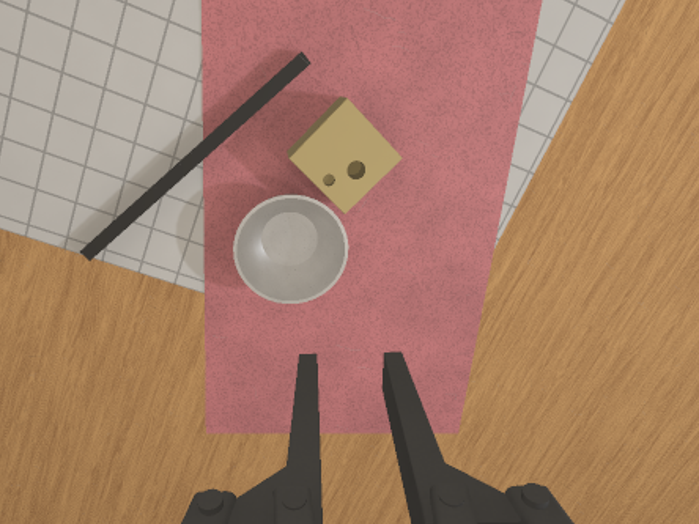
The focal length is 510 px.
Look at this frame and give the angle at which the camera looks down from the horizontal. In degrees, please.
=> ~68 degrees.
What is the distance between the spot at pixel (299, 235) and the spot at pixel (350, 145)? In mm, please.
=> ~101 mm.
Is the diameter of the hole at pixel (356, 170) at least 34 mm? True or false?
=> False.
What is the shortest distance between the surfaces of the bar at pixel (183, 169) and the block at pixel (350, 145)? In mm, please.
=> ~36 mm.
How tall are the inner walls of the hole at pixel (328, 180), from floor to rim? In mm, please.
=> ~8 mm.
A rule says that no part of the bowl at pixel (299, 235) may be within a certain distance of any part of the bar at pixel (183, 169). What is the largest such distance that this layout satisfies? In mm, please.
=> ~58 mm.
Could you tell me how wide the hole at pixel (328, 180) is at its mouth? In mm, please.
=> ~10 mm.
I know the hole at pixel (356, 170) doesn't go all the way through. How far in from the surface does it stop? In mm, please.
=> ~21 mm.
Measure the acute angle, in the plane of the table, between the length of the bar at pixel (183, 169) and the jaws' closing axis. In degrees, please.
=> ~38 degrees.
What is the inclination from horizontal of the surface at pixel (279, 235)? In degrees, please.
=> ~0 degrees.
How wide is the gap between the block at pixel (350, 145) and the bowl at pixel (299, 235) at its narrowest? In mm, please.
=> ~6 mm.
